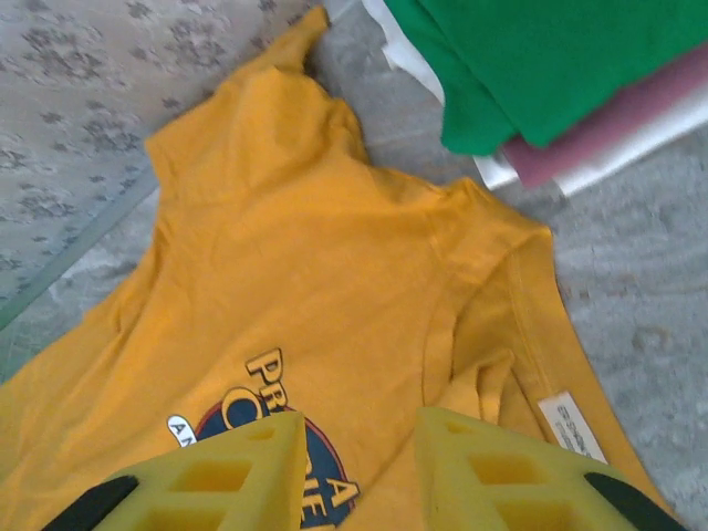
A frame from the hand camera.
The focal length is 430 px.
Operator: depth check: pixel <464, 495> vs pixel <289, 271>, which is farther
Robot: Pixel <289, 271>.
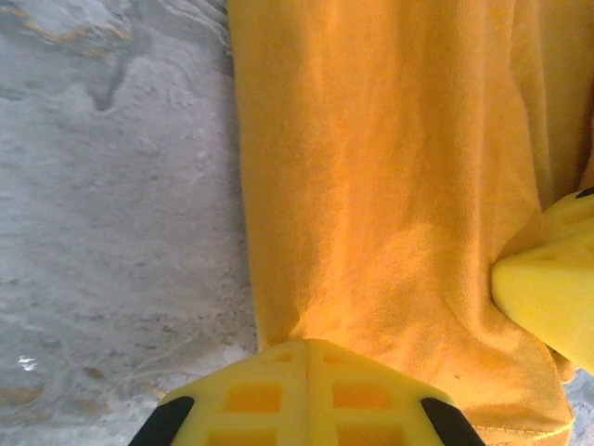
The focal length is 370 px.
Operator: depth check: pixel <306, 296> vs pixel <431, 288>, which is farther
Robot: Pixel <431, 288>.
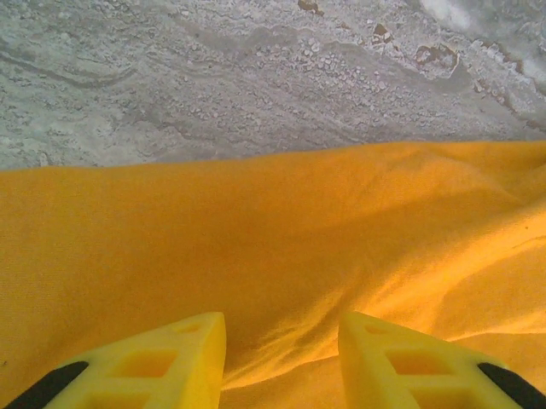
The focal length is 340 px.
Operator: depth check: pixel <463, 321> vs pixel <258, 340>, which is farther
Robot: Pixel <463, 321>.
